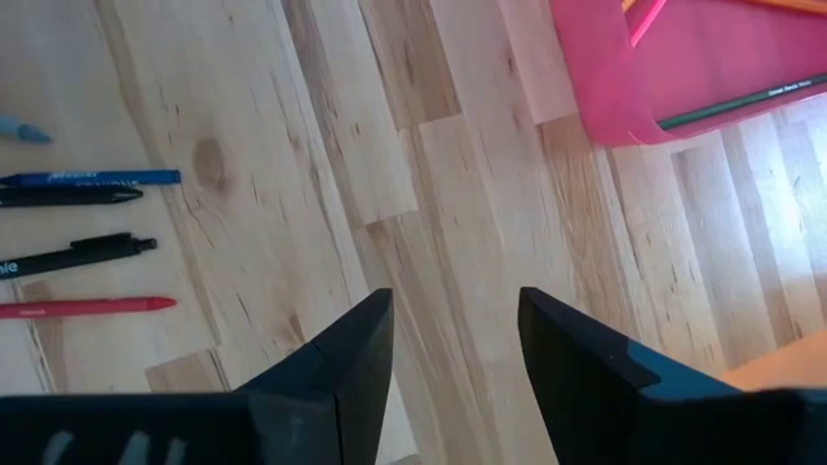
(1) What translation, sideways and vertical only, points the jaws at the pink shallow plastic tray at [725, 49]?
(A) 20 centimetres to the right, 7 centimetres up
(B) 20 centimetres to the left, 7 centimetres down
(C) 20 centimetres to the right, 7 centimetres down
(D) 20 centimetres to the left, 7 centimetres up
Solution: (A)
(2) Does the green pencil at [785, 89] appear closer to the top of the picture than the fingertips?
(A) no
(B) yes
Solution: (B)
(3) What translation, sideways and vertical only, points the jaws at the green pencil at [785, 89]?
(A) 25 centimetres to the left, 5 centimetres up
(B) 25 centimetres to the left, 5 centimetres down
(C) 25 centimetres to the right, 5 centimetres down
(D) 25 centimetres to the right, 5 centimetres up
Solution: (D)
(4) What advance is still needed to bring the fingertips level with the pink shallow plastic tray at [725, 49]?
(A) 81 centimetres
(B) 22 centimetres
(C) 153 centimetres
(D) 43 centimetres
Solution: (B)
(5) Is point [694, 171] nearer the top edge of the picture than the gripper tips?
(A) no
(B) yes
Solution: (B)
